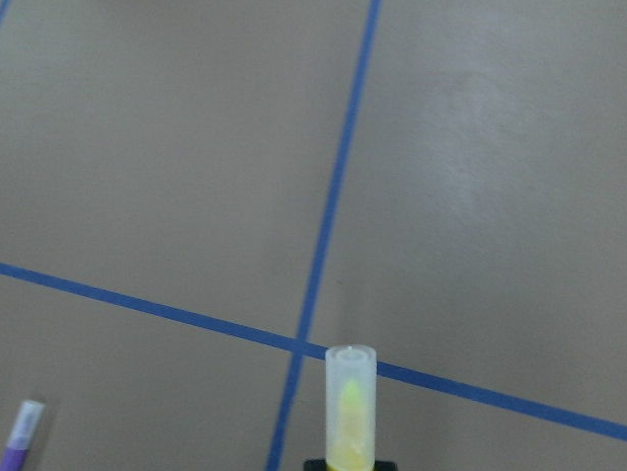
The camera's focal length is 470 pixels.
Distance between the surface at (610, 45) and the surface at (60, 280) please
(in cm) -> 50.2 cm
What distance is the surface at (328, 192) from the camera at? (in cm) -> 38.7 cm
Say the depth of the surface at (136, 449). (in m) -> 0.356 m
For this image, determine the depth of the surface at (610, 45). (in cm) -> 38.5 cm
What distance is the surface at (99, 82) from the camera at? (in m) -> 0.445 m
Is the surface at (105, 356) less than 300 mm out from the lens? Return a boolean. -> false
